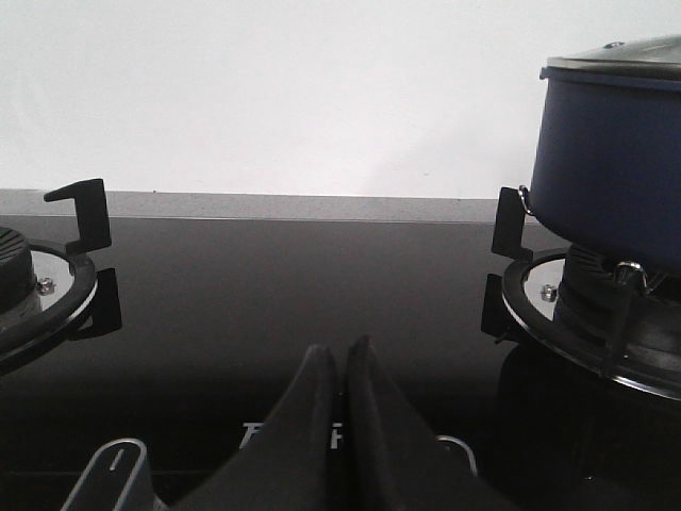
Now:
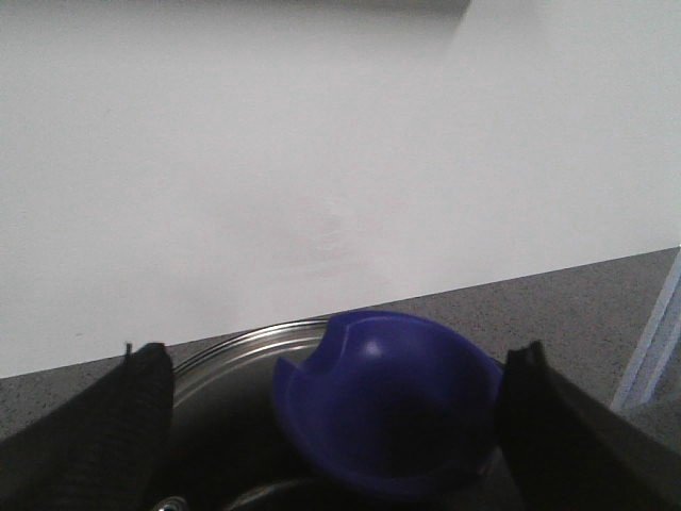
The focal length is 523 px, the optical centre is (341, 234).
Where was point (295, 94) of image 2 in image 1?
[605, 0]
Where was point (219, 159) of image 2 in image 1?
[542, 48]
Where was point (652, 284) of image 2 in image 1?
out of view
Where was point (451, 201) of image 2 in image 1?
out of view
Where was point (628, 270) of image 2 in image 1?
out of view
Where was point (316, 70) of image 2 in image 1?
out of view
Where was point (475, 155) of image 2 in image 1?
out of view
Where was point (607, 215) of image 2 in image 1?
out of view
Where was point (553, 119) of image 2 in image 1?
out of view
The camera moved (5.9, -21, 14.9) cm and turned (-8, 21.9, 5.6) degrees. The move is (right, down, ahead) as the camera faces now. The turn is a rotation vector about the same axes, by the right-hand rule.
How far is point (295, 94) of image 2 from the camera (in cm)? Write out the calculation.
In image 1: (605, 0)
Lens distortion: small
With the camera's turn undone = (605, 0) rotated by (8, -21.9, -5.6) degrees = (370, -79)
Shift in y = -79 - 94 = -173 px
Pixels from centre = -79 - 234 = -313 px
Depth = (focal length · move down - pixels from centre · move ahead) / shift = (523 · (-21) - (-313) · 14.9) / (-173) = (-10983 - (-4663.7)) / (-173) = -6319.3 / (-173) = 36.5 cm
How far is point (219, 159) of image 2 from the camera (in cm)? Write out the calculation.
In image 1: (542, 48)
Lens distortion: small
With the camera's turn undone = (542, 48) rotated by (8, -21.9, -5.6) degrees = (316, -34)
Shift in y = -34 - 159 = -193 px
Pixels from centre = -34 - 234 = -268 px
Depth = (focal length · move down - pixels from centre · move ahead) / shift = (523 · (-21) - (-268) · 14.9) / (-193) = (-10983 - (-3993.2)) / (-193) = -6989.8 / (-193) = 36.2 cm
